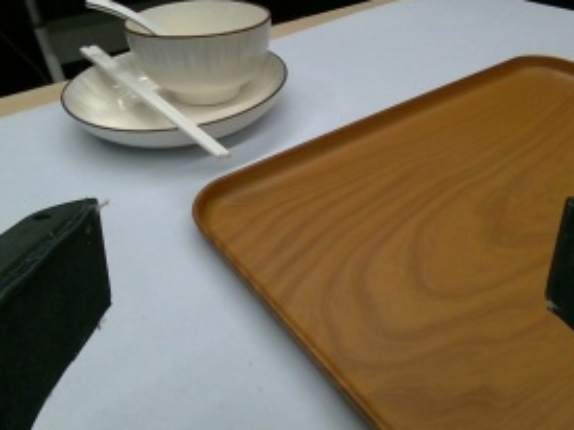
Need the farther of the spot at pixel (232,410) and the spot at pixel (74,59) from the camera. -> the spot at pixel (74,59)
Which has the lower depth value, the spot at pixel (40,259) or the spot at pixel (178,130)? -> the spot at pixel (40,259)
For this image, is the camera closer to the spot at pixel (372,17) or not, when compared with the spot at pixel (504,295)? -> nope
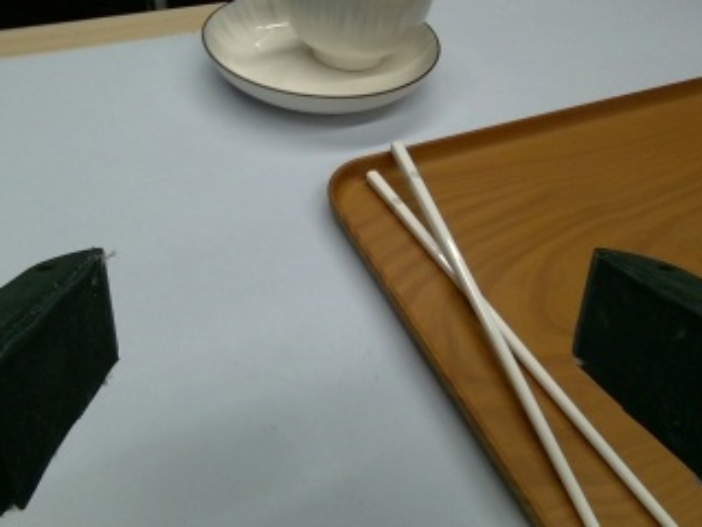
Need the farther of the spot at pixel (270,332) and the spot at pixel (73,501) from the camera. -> the spot at pixel (270,332)
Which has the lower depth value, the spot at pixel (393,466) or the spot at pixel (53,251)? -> the spot at pixel (393,466)
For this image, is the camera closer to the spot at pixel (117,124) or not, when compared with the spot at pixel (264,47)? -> yep
